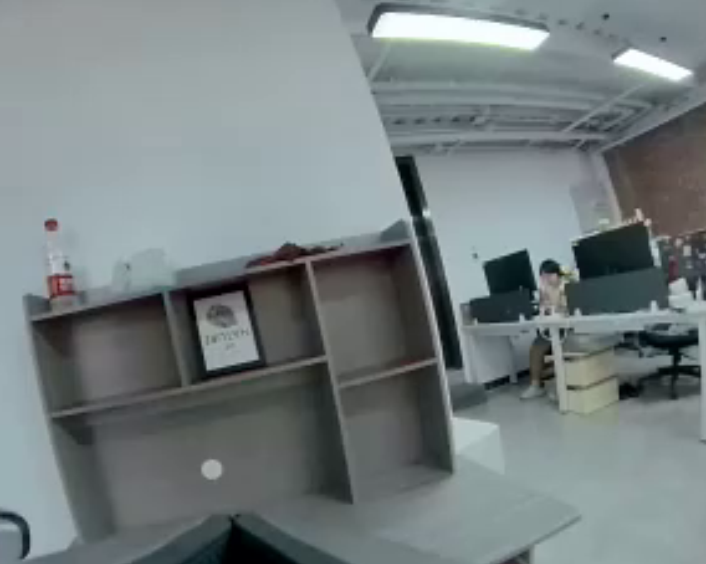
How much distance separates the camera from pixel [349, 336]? 96.7 centimetres
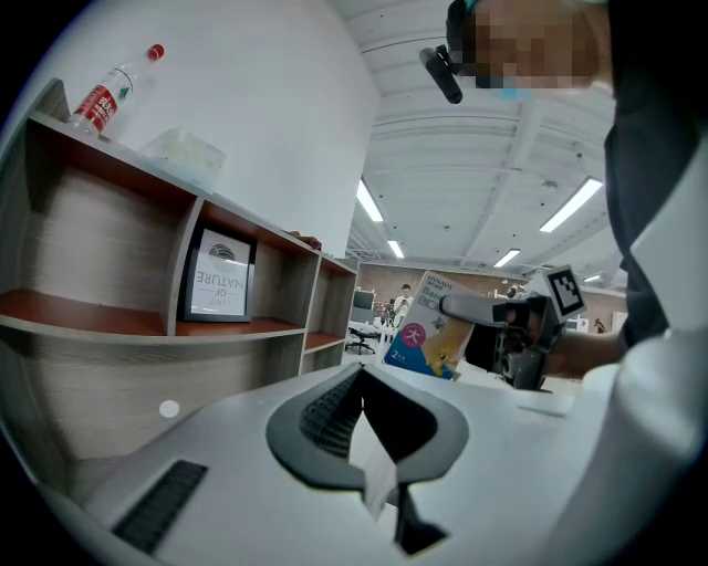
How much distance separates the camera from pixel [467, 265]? 431.3 centimetres
